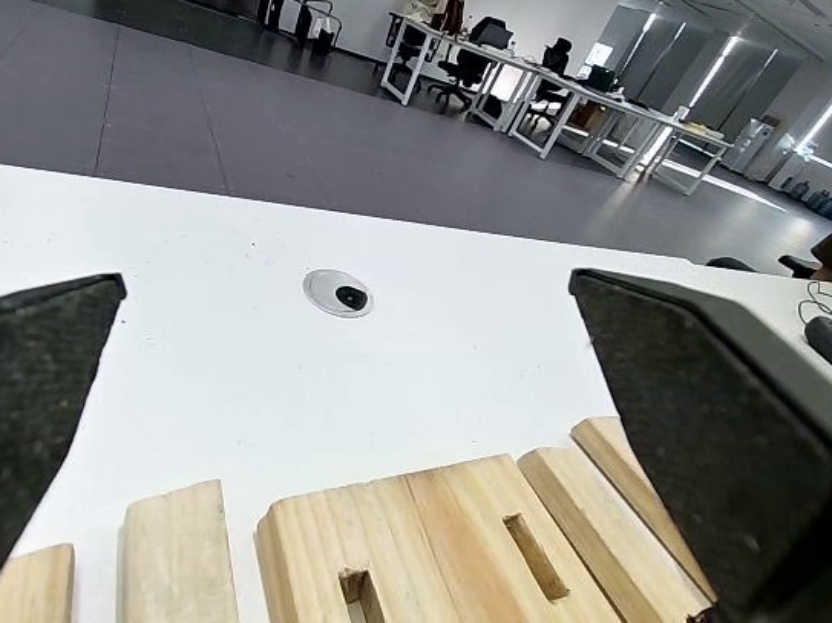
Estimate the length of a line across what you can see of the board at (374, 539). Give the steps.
Actual span ≈ 14.5 cm
Opposite edges: (256, 539), (566, 539)
Apparent span = 566 - 256 = 310 px
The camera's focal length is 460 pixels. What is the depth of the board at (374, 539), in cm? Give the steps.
Depth = focal length · actual span / apparent span = 460 · 14.5 / 310 = 21.5 cm
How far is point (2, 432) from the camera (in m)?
0.06
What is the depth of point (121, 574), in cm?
16.8
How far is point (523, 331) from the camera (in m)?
0.43
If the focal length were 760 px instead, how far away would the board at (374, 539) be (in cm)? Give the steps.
Depth = focal length · actual span / apparent span = 760 · 14.5 / 310 = 35.5 cm
